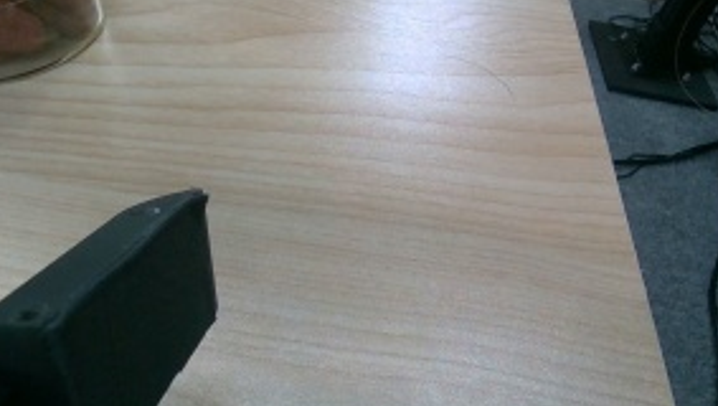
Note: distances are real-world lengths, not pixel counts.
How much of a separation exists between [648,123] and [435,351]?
1.285m

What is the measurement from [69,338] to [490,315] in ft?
0.302

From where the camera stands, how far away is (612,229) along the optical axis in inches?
5.85

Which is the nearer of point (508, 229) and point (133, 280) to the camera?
point (133, 280)

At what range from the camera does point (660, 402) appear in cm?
11.8

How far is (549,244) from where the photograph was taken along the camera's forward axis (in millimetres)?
143

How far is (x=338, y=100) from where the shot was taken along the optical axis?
171 mm

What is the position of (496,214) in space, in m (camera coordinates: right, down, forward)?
(0.038, 0.003, 0.148)

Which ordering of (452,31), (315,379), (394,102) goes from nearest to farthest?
(315,379) < (394,102) < (452,31)

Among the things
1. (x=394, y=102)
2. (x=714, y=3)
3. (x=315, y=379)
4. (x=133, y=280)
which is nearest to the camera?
(x=133, y=280)

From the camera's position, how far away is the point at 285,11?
0.647 ft

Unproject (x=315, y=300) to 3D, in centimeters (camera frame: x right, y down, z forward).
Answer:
(-0.9, 2.2, 12.8)

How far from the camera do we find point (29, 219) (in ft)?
0.442

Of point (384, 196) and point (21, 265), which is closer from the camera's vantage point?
point (21, 265)

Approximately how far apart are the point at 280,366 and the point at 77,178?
7.0 centimetres

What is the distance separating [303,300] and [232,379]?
22mm

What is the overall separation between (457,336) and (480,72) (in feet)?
0.329

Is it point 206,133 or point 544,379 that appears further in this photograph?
point 206,133

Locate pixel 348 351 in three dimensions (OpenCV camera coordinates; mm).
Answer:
(-2, 32, 121)

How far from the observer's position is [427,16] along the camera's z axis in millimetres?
206

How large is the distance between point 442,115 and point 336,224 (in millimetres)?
55

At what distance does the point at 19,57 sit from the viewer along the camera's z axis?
15.8 centimetres

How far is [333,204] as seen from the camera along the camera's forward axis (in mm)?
145
